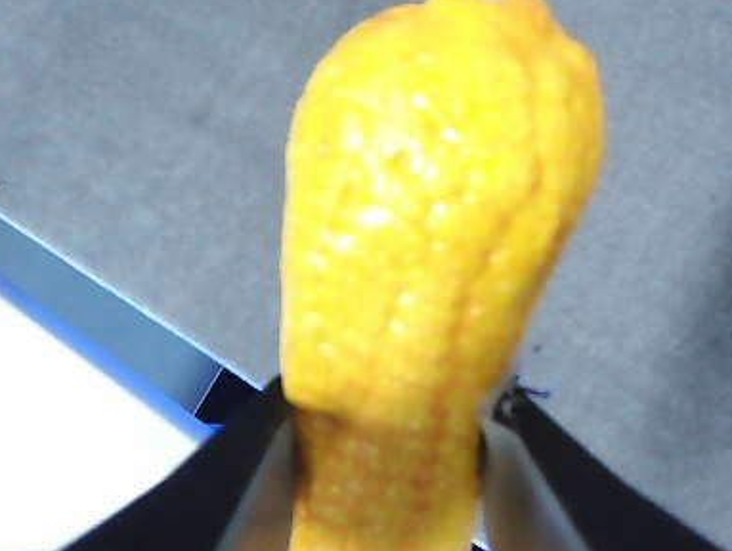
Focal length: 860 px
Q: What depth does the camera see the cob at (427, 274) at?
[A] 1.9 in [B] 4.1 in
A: B
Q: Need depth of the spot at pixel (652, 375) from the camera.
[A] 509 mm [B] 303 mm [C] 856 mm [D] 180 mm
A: B
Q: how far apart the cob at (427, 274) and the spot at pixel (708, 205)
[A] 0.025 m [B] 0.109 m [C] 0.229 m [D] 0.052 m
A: C
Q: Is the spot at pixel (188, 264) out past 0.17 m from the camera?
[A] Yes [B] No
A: A
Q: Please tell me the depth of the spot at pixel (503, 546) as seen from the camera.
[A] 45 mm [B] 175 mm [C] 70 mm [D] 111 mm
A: D
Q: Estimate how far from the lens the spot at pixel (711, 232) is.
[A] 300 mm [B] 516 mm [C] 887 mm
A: A
